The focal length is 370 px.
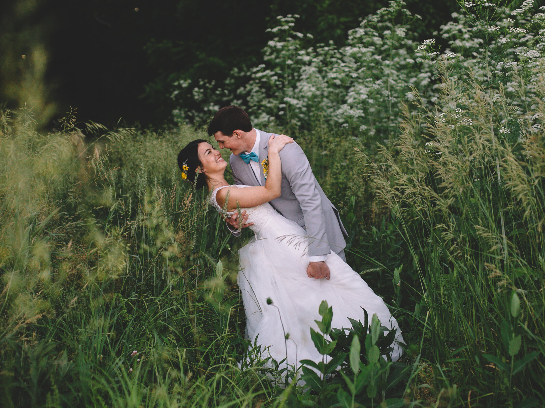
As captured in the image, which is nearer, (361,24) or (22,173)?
(22,173)

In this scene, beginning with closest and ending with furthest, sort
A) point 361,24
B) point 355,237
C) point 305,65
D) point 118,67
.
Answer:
point 355,237 → point 361,24 → point 305,65 → point 118,67

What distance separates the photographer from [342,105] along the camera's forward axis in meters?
5.43

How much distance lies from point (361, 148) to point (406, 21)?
23.0 ft

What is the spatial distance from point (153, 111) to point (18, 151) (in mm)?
9038

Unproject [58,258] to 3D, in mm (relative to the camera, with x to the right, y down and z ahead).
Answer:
(-1321, 334, 2281)

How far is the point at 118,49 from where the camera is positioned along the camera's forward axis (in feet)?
31.6

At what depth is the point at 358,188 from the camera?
11.7 ft

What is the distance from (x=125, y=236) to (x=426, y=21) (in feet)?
27.6

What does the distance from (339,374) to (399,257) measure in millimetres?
1169

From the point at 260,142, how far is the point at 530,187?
160 centimetres

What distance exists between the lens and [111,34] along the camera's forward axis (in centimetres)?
962

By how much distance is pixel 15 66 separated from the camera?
482 centimetres

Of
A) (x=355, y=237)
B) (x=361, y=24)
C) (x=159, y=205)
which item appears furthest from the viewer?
(x=361, y=24)

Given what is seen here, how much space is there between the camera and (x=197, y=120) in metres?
7.09

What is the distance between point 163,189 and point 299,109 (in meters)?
3.94

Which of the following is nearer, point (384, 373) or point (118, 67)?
point (384, 373)

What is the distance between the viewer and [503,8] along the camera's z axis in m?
2.62

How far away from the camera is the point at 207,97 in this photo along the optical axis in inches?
381

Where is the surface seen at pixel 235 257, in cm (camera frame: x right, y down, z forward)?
(-28, 41, 285)

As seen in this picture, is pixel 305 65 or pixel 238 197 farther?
pixel 305 65

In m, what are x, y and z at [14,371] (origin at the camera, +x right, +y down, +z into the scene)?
(-1.10, 0.71, 1.58)

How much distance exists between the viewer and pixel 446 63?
2.02 metres
